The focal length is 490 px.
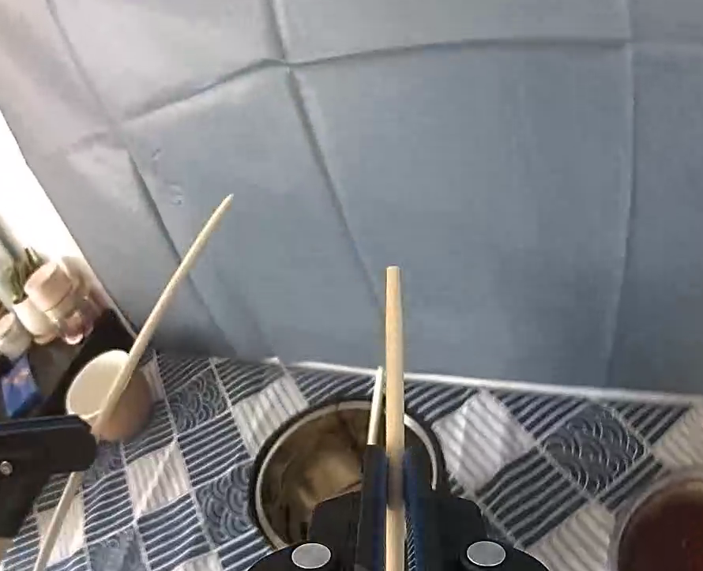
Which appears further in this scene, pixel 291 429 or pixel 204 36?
pixel 204 36

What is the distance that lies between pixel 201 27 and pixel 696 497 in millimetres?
502

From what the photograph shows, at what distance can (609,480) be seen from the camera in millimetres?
334

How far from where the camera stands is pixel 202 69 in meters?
0.32

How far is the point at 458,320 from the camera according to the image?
1.303 ft

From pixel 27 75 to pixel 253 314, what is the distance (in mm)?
354

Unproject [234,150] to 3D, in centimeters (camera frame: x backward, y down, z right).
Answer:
(-35.6, -10.4, -9.0)

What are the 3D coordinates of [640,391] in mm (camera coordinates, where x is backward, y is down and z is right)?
(-375, 90, 260)

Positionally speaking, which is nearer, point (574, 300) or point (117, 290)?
point (574, 300)

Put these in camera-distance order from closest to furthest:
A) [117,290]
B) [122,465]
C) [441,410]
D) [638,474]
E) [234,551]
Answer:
[638,474] < [234,551] < [441,410] < [122,465] < [117,290]

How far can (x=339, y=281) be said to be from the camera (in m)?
0.41

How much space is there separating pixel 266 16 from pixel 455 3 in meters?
0.12

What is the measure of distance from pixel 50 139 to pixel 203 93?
0.745 ft

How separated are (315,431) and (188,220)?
0.25m

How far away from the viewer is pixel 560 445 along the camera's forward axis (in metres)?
0.37

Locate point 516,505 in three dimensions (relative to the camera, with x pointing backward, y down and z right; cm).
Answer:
(-34.5, 17.5, 13.2)

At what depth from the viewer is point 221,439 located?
1.576 feet

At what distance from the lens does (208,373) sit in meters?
0.56

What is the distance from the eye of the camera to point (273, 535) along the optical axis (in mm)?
218

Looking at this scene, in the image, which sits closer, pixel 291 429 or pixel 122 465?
pixel 291 429

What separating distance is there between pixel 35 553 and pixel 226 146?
0.49 m

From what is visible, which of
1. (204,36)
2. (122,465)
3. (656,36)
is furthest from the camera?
(122,465)

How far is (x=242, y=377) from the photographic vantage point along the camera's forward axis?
0.54m
